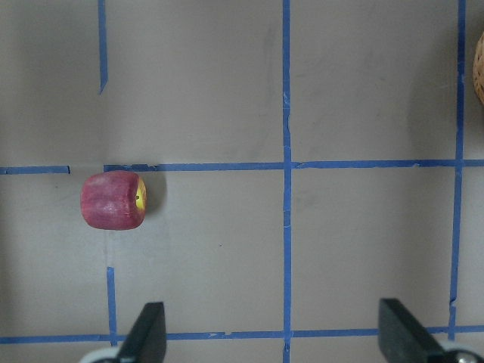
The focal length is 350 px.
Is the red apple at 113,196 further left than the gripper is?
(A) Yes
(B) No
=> (A)
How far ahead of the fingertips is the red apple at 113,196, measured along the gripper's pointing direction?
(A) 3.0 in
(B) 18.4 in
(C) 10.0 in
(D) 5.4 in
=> (C)
